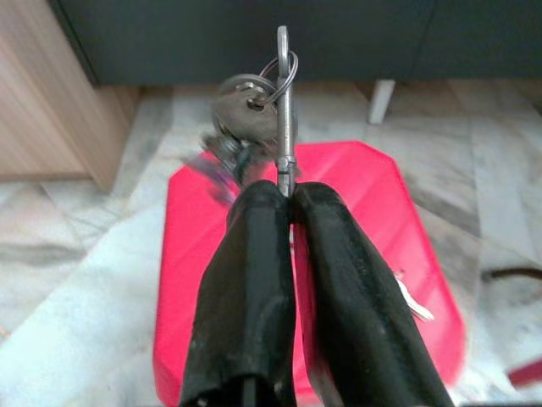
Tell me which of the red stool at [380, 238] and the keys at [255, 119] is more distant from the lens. red stool
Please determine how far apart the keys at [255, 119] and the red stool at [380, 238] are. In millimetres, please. 251
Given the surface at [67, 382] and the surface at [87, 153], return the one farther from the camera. surface at [87, 153]
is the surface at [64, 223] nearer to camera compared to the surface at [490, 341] no
